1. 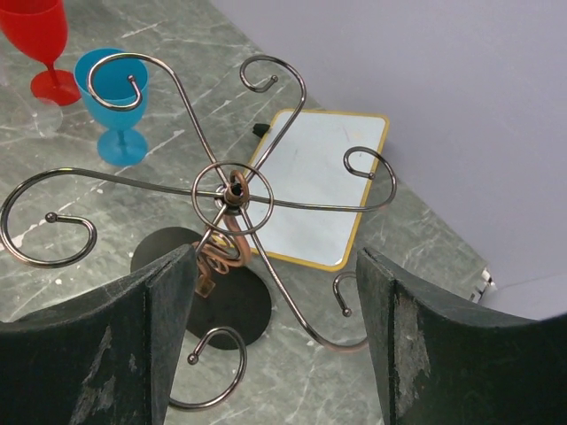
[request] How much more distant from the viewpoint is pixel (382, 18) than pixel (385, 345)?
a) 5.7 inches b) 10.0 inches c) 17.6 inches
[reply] c) 17.6 inches
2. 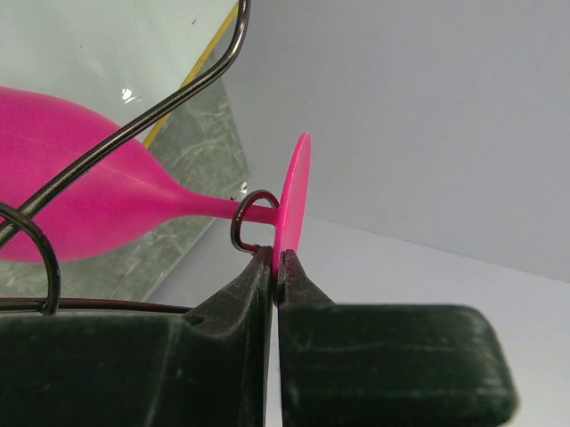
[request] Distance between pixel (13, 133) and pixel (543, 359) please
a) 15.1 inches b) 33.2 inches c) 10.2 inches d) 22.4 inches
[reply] d) 22.4 inches
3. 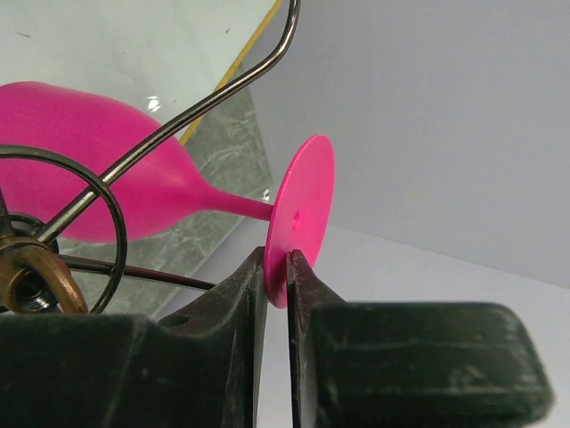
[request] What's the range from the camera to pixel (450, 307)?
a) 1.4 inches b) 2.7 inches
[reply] a) 1.4 inches
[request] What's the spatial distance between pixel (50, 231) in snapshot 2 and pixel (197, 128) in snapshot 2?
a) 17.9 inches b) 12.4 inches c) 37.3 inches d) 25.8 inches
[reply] a) 17.9 inches
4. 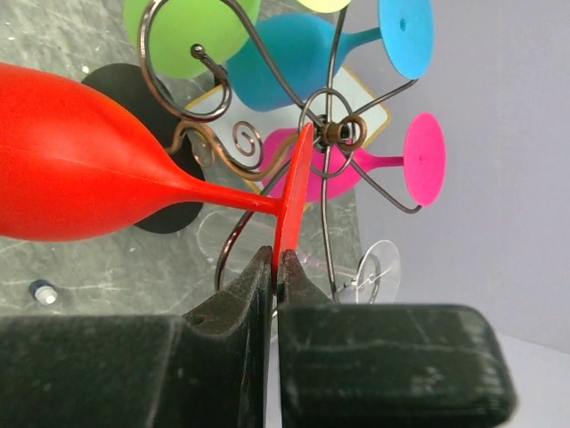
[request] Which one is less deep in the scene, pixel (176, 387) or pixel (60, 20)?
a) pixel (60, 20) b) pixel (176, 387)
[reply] b) pixel (176, 387)
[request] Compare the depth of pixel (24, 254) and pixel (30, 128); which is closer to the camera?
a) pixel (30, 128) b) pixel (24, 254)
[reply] a) pixel (30, 128)
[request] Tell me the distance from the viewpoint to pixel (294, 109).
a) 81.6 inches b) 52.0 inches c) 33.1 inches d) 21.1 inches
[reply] d) 21.1 inches
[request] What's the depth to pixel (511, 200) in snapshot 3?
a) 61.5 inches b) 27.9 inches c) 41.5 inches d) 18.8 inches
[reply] d) 18.8 inches
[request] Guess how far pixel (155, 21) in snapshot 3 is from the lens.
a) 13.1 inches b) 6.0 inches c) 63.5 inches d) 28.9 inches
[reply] a) 13.1 inches
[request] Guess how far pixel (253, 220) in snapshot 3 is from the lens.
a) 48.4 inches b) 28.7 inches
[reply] b) 28.7 inches
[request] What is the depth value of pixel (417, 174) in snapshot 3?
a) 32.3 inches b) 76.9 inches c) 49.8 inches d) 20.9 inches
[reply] d) 20.9 inches
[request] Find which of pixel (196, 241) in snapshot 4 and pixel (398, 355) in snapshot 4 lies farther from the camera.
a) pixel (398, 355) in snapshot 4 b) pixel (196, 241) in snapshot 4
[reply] b) pixel (196, 241) in snapshot 4
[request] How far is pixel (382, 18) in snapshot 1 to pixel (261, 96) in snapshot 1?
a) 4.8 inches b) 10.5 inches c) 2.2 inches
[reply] b) 10.5 inches
